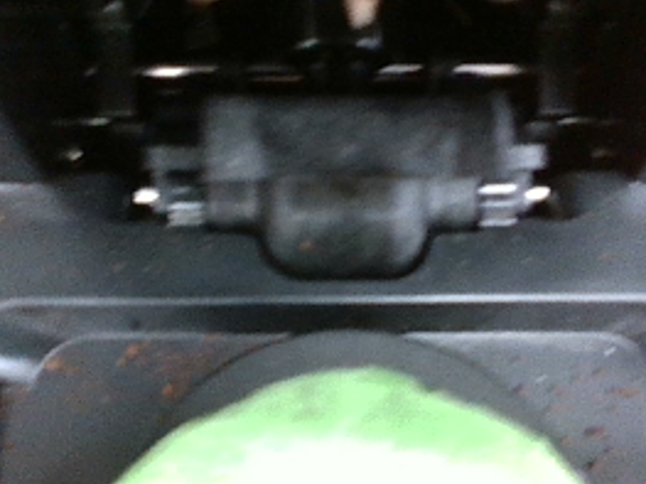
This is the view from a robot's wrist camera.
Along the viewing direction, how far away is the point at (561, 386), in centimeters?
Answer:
10.4 centimeters
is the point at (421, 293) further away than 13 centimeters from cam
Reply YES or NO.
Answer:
NO
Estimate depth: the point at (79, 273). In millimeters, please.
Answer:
100 millimeters
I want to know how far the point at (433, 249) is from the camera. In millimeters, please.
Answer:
103 millimeters
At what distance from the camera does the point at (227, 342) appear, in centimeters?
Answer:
10.6 centimeters
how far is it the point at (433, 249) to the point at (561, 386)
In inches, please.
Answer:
1.0 inches
